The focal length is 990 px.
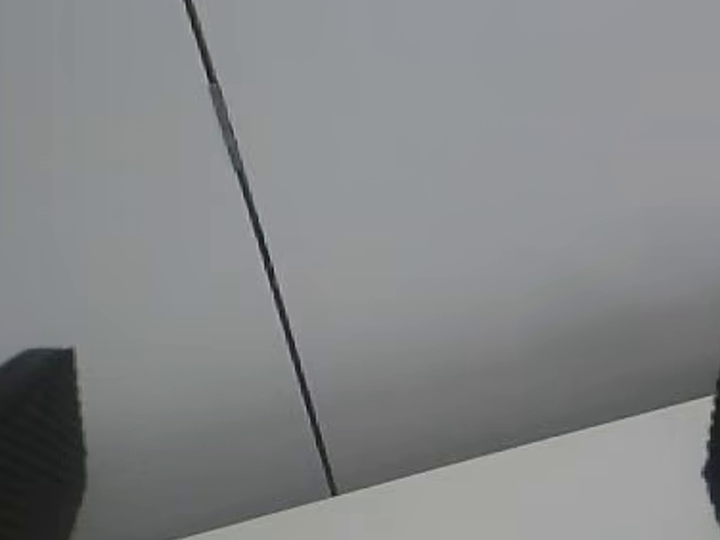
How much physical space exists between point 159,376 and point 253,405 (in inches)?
2.01

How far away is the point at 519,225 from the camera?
1.636ft

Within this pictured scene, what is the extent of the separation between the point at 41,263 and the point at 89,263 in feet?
0.068

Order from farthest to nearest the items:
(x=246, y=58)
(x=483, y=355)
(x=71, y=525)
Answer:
(x=483, y=355) > (x=246, y=58) > (x=71, y=525)

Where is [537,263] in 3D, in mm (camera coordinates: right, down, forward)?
(92, -3, 513)

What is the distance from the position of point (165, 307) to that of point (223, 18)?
0.482 ft

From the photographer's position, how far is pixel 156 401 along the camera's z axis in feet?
1.683

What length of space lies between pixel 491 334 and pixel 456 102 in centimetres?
13.8

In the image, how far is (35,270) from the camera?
46.5 cm

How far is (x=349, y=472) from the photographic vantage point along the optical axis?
56.5cm

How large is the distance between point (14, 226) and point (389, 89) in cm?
17.9

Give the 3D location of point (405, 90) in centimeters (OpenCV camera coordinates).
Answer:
(2.1, -8.2, 44.8)

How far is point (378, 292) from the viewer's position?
0.504m

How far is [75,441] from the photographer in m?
0.124

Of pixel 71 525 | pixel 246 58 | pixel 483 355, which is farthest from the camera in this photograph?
pixel 483 355

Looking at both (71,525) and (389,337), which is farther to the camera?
(389,337)

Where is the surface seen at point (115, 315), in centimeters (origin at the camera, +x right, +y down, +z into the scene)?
(-11.6, 2.1, 48.4)

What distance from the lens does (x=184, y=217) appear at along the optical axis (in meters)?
0.463

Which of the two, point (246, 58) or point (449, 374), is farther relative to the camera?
point (449, 374)

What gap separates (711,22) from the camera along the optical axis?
45.6 centimetres

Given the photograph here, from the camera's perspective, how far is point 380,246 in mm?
490

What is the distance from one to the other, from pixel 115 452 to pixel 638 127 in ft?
1.023
